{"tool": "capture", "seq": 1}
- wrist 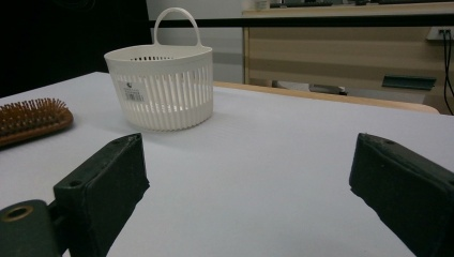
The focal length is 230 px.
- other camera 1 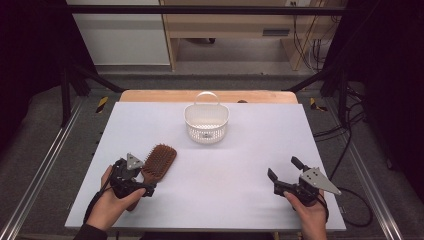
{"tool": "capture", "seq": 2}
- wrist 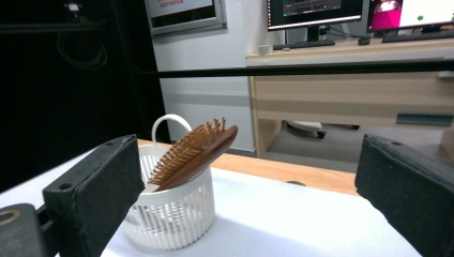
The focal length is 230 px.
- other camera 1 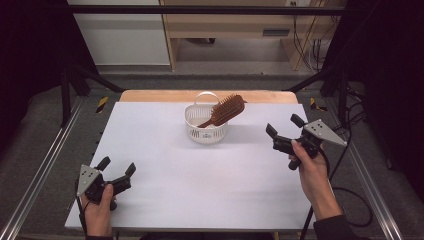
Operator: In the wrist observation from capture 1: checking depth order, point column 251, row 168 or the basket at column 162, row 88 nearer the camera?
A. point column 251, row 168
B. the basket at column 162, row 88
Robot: A
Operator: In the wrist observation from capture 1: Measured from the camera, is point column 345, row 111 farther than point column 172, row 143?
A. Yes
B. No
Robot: A
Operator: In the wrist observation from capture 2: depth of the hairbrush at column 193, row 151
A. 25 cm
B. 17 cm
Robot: A
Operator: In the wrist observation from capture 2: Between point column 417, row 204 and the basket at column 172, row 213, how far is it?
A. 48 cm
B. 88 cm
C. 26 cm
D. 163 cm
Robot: C
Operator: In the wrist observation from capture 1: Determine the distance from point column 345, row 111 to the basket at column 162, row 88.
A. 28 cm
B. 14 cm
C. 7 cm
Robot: A
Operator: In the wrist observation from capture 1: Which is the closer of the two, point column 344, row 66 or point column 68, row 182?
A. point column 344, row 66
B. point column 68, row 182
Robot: B
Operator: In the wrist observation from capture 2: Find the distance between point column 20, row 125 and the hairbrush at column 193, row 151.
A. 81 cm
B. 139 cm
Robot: B
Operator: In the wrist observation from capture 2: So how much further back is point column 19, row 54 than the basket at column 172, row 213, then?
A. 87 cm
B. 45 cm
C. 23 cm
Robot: A
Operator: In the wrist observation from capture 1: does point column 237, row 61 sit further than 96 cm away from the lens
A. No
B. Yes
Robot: B
